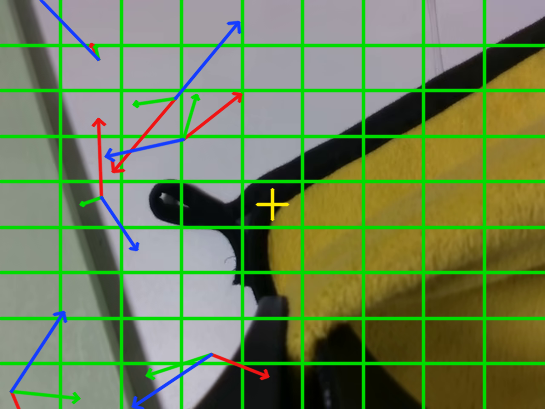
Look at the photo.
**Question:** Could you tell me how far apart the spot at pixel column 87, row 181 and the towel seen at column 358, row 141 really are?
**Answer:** 149 mm.

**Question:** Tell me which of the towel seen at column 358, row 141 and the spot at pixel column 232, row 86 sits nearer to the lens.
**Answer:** The towel seen at column 358, row 141.

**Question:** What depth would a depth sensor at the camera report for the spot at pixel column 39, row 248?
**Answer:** 229 mm.

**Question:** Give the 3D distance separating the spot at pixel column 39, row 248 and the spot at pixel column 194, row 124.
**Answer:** 107 mm.

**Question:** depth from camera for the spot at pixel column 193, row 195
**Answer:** 212 mm.

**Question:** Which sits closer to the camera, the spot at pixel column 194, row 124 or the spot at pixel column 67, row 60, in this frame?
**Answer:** The spot at pixel column 194, row 124.

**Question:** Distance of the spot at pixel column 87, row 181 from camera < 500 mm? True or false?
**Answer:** True.

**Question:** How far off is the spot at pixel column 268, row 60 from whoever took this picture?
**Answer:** 228 mm.

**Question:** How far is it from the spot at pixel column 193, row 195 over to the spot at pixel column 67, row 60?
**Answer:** 131 mm.

